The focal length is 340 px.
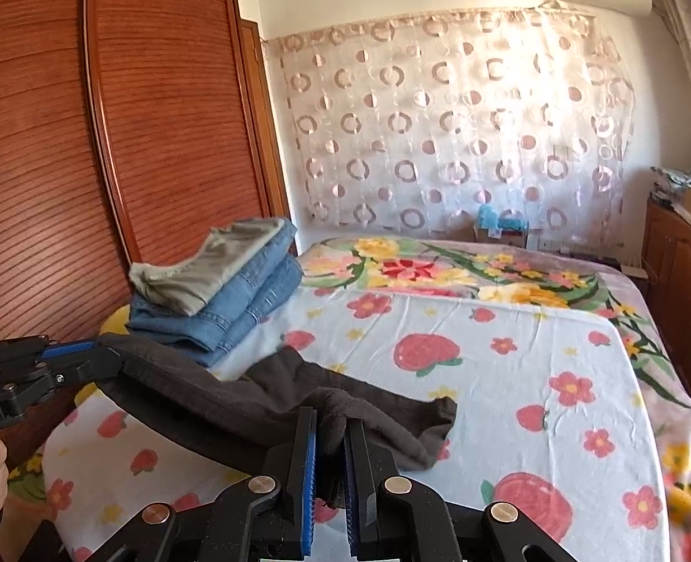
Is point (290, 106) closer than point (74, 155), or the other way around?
point (74, 155)

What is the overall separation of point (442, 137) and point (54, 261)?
1992mm

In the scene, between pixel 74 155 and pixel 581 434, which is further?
pixel 74 155

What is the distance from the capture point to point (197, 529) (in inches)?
2.33

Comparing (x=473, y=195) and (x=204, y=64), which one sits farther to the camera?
(x=473, y=195)

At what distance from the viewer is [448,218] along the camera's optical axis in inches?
84.89

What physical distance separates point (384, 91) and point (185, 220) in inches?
60.26

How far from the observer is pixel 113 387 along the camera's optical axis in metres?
0.183

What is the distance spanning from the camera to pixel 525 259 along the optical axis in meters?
1.386

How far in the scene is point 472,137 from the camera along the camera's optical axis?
6.312ft

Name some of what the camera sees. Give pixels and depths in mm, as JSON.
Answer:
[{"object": "wardrobe", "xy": [51, 144], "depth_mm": 633}]

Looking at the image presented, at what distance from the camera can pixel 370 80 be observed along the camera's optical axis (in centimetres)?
200.1

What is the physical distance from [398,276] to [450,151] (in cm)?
114.4

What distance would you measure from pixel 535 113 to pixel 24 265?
2320 mm

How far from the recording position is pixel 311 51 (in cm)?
204.6

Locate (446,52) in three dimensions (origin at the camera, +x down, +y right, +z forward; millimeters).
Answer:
(-1362, 596, 1767)

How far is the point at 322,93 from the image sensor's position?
2142 mm

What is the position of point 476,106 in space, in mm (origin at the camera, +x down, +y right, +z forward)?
(-1037, 757, 1841)
